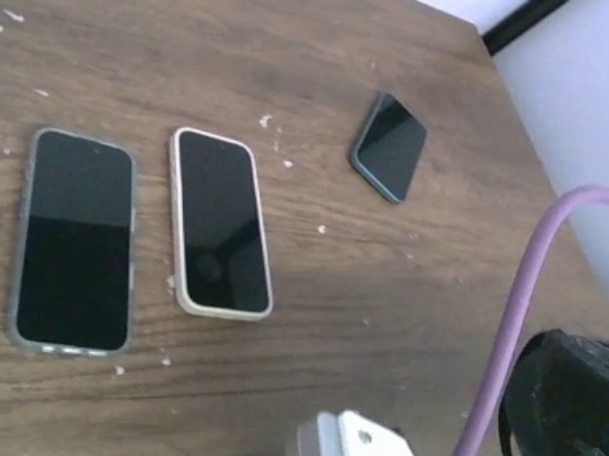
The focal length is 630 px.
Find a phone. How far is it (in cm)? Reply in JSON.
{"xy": [71, 295], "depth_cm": 37.9}
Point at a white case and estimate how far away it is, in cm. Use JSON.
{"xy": [186, 301], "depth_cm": 42.2}
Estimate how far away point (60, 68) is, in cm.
47.7
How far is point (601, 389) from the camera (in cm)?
7.7
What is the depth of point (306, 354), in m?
0.469
